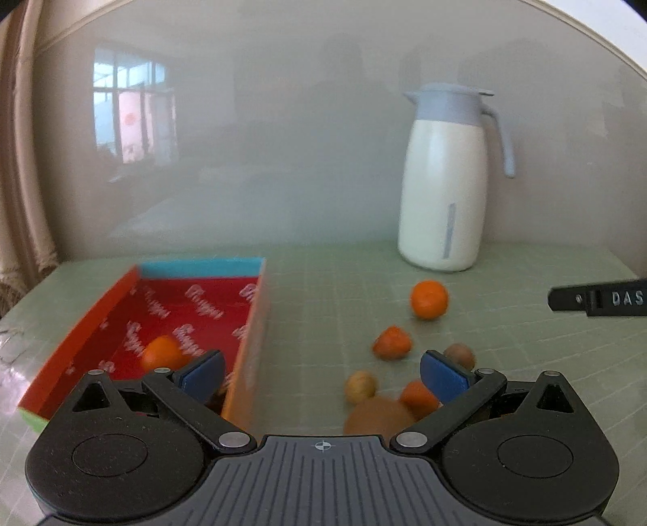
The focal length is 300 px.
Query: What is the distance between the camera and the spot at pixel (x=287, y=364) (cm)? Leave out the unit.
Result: 26.8
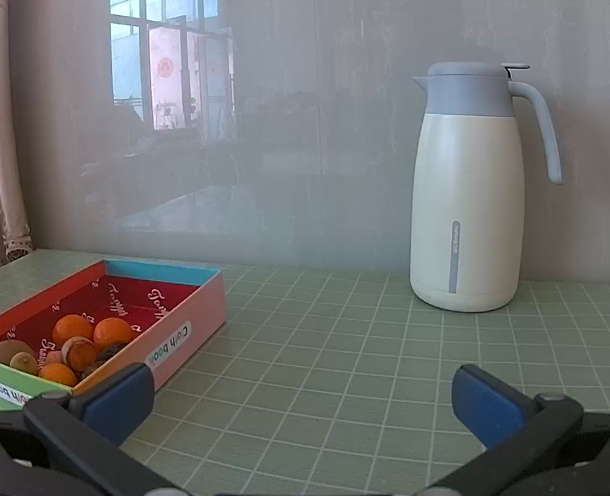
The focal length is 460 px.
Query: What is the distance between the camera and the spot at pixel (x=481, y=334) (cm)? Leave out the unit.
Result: 44.0
